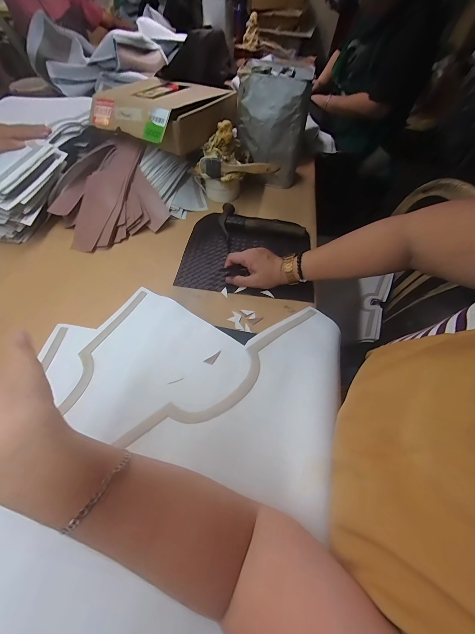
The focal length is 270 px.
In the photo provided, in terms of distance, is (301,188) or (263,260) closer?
(263,260)

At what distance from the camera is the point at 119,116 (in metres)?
0.555

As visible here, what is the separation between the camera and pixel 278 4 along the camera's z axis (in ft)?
4.058

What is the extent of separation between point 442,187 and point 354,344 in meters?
0.521

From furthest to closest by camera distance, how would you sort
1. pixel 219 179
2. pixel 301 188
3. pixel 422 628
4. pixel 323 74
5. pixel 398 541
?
pixel 323 74
pixel 301 188
pixel 219 179
pixel 398 541
pixel 422 628

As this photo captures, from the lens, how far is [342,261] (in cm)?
42.0

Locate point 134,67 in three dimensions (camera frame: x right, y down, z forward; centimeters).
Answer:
(-32.3, -78.3, 83.2)

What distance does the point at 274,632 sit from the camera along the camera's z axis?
0.184 meters

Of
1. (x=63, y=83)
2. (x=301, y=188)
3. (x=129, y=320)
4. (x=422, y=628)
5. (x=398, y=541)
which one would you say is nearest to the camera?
(x=422, y=628)

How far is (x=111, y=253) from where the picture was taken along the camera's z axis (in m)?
0.556

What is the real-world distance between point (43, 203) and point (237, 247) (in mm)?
410

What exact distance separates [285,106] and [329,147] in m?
0.312

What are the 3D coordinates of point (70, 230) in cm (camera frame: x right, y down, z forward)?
(-36.6, -18.8, 58.0)

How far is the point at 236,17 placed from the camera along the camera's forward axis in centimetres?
121.8

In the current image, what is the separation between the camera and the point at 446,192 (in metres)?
0.765

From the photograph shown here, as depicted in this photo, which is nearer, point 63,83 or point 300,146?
point 300,146

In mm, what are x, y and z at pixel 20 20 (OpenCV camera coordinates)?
(-929, -1268, 1135)

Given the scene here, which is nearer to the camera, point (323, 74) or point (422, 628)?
point (422, 628)

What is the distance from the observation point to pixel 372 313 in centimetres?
81.0

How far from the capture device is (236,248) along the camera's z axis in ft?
1.882

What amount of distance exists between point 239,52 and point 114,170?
1170 mm

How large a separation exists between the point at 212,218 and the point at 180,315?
30.7 centimetres

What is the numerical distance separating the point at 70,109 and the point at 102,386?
776 millimetres
